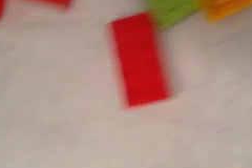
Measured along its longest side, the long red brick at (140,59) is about 63 mm.
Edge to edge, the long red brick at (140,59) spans 30 mm.
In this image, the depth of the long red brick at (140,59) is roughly 288 mm.
